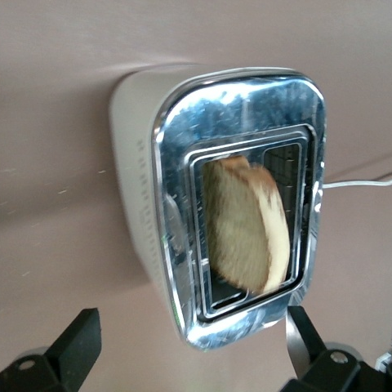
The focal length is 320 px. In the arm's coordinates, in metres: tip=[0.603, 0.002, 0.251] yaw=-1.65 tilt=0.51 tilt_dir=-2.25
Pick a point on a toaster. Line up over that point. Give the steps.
Toaster: at (138, 163)
Going straight down, the gripper lands at: (149, 235)
Offset right in the image ≈ 0.001 m
Offset up in the image ≈ 0.051 m
Image right, in the arm's axes = (cos(yaw), sin(yaw)) = (cos(-1.65), sin(-1.65)) = (-0.079, -0.997)
Image up, in the arm's axes = (-sin(yaw), cos(yaw)) = (0.997, -0.079)
Move = offset right × image right + offset up × image up = 0.001 × (-0.079, -0.997) + 0.051 × (0.997, -0.079) = (0.051, -0.005) m
New position = tip + move = (0.603, 0.002) + (0.051, -0.005) = (0.654, -0.003) m
Length of the move = √(0.051² + (-0.005)²) = 0.051 m
Lined up before moving (within 0.02 m)? 0.051 ≥ 0.02, so no
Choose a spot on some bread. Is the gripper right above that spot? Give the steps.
Bread: at (244, 225)
Going straight down, the gripper lands at: (149, 235)
Offset right in the image ≈ 0.058 m
Offset up in the image ≈ 0.015 m
Image right, in the arm's axes = (cos(yaw), sin(yaw)) = (cos(-1.65), sin(-1.65)) = (-0.079, -0.997)
Image up, in the arm's axes = (-sin(yaw), cos(yaw)) = (0.997, -0.079)
Move = offset right × image right + offset up × image up = 0.058 × (-0.079, -0.997) + 0.015 × (0.997, -0.079) = (0.010, -0.059) m
New position = tip + move = (0.603, 0.002) + (0.010, -0.059) = (0.613, -0.057) m
Length of the move = √(0.010² + (-0.059)²) = 0.060 m
Lined up (within 0.02 m)? 0.060 ≥ 0.02, so no
